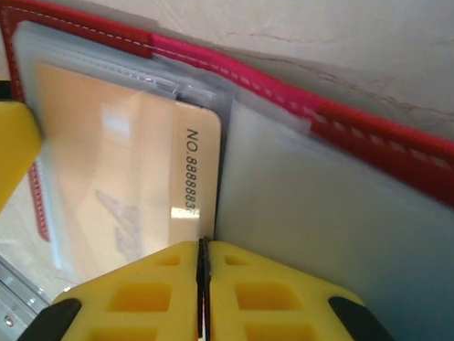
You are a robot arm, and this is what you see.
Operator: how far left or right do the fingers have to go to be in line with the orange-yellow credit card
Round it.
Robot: 2 cm left
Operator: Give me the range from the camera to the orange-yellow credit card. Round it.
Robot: approximately 9 cm
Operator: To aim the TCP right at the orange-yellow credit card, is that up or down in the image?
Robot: up
